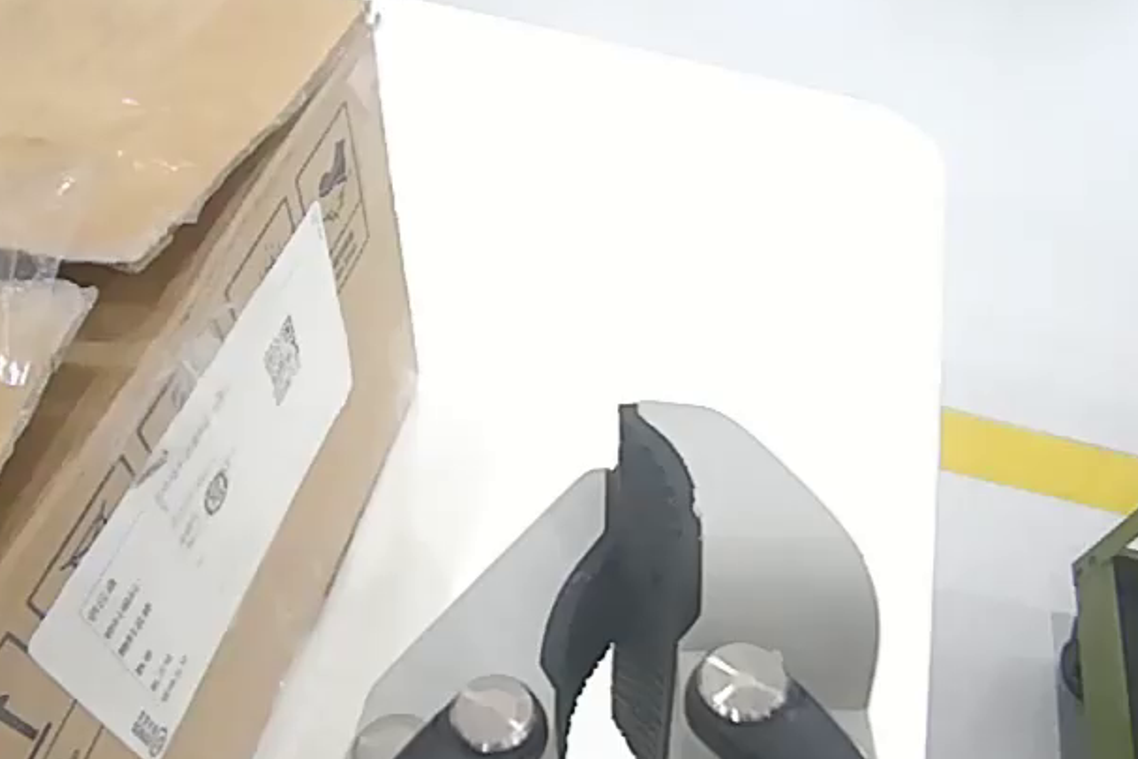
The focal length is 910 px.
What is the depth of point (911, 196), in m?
0.469
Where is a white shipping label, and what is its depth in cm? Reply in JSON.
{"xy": [141, 617], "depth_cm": 20.5}
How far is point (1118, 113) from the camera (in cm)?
159.3
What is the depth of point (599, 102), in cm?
48.3
